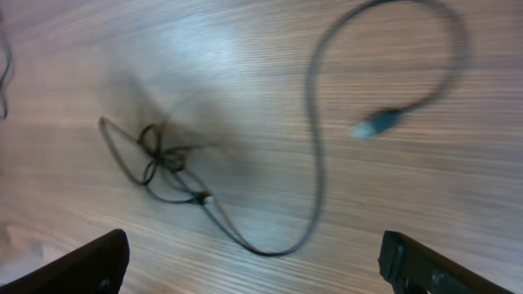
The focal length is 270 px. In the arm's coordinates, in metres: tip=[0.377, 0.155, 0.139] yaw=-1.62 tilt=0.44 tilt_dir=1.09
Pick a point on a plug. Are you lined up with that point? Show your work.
Plug: at (384, 119)
Going straight down, the gripper lands at: (327, 148)
Offset right in the image ≈ 0.042 m
Offset up in the image ≈ 0.027 m
Image right, in the arm's axes = (cos(yaw), sin(yaw)) = (cos(-1.62), sin(-1.62)) = (-0.049, -0.999)
Image up, in the arm's axes = (-sin(yaw), cos(yaw)) = (0.999, -0.049)
Move = offset right × image right + offset up × image up = 0.042 × (-0.049, -0.999) + 0.027 × (0.999, -0.049) = (0.025, -0.043) m
Goal = tip + move = (0.377, 0.155) + (0.025, -0.043) = (0.402, 0.112) m
Distance to move = √(0.025² + (-0.043)²) = 0.050 m
Lined up (within 0.02 m)? 0.050 ≥ 0.02, so no
